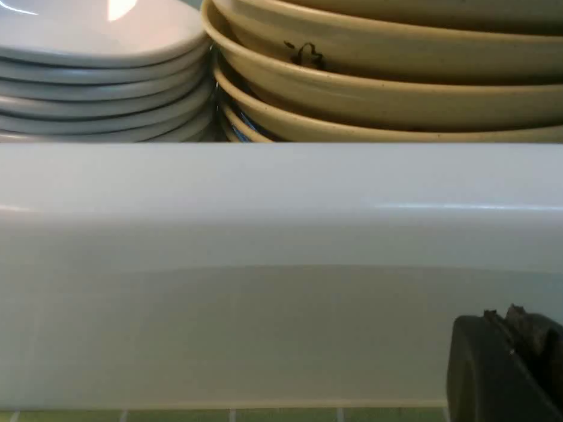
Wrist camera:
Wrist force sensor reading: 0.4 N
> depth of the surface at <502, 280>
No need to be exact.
16 cm
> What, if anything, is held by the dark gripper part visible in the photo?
Nothing that can be seen
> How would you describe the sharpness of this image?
The image is somewhat soft and grainy, with little fine detail.
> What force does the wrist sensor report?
The wrist sensor reports a force of 0.4 N.
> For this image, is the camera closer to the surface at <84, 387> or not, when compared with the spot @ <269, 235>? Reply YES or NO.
NO
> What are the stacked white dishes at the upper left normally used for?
They are normally used for serving or eating food.
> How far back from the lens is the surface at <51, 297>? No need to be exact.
16 cm
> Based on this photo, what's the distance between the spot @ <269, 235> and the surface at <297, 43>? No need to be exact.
8 cm
